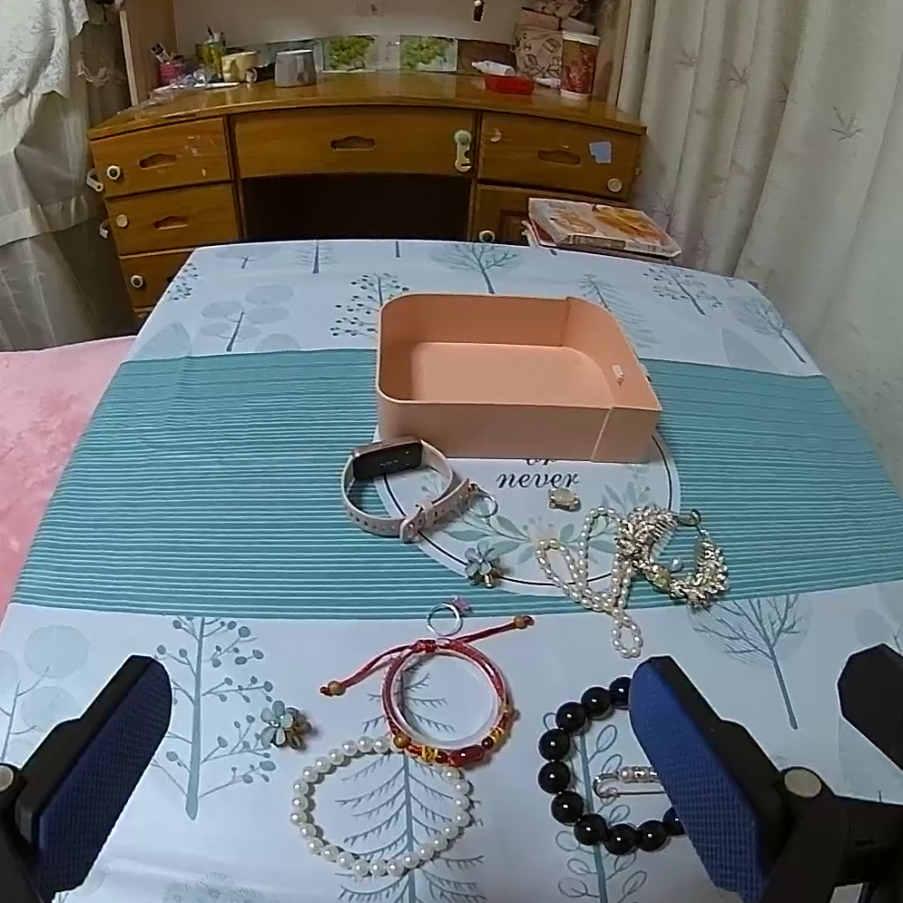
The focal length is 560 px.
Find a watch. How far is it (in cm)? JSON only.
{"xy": [386, 457], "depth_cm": 33.2}
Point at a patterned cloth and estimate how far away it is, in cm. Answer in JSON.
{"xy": [194, 539], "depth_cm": 31.4}
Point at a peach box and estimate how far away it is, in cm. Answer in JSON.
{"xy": [476, 375], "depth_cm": 40.5}
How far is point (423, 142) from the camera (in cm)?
94.0
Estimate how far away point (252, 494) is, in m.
0.335
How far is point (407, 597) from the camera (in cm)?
29.1
